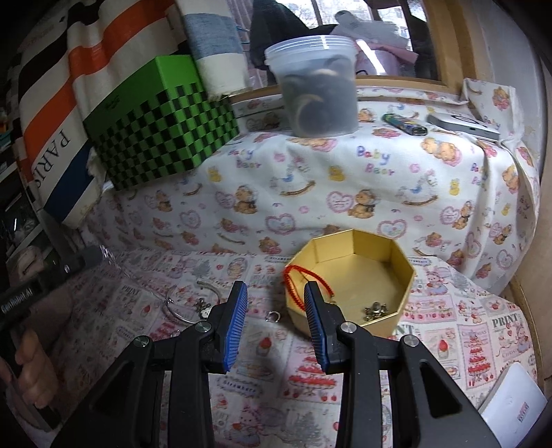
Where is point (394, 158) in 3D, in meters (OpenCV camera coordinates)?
(0.106, -0.066, 0.160)

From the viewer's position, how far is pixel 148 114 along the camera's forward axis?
6.47 inches

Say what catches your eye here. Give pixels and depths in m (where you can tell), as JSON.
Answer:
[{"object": "clear plastic tub", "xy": [317, 90]}, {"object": "green checkered box", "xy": [158, 123], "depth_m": 0.171}, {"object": "lighter", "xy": [405, 123], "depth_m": 0.168}, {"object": "red cord bracelet", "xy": [296, 289]}, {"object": "gold hexagonal box", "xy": [397, 275], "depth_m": 0.194}, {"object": "small ring", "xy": [272, 315]}]

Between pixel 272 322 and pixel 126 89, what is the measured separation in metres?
0.295

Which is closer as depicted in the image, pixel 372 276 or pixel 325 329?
pixel 325 329

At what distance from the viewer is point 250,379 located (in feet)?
0.495

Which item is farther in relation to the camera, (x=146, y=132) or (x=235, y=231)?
(x=235, y=231)

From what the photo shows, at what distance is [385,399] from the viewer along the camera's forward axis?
109 millimetres

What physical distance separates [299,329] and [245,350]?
0.055 meters

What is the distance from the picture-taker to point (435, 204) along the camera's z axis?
6.77 inches

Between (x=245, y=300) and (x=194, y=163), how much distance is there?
15.6 centimetres

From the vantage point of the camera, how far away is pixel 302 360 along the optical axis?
160 millimetres

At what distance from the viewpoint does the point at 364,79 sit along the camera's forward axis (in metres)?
0.234

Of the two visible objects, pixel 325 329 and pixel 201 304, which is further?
pixel 201 304

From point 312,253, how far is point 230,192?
0.116 metres

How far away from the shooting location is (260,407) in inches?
5.05

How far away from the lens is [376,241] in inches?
8.32

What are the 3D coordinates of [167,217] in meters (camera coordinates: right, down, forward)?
(-0.164, -0.023, 0.289)
